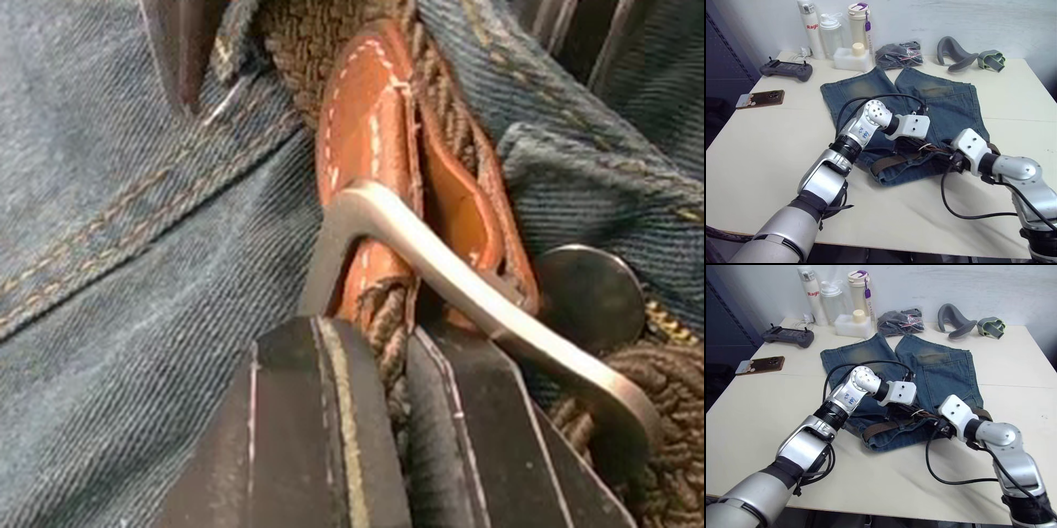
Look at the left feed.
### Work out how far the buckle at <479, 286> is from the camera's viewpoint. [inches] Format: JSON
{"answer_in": 3.1}

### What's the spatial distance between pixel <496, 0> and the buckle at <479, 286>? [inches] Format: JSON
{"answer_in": 1.7}

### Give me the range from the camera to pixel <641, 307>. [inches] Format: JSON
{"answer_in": 3.8}

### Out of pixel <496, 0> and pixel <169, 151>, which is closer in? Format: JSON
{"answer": "pixel <496, 0>"}

